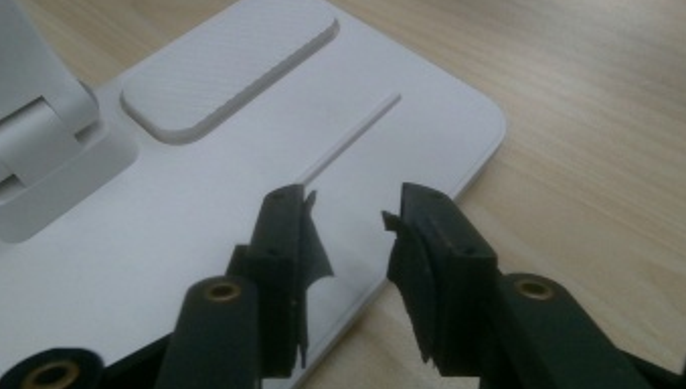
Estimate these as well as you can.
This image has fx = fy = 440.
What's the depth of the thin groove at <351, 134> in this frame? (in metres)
The depth is 0.151m.
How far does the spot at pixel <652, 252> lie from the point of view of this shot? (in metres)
0.152m.
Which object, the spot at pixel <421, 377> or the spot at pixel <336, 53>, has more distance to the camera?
The spot at pixel <336, 53> is more distant.
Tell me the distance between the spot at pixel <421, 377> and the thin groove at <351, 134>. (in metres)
Close to 0.079m.
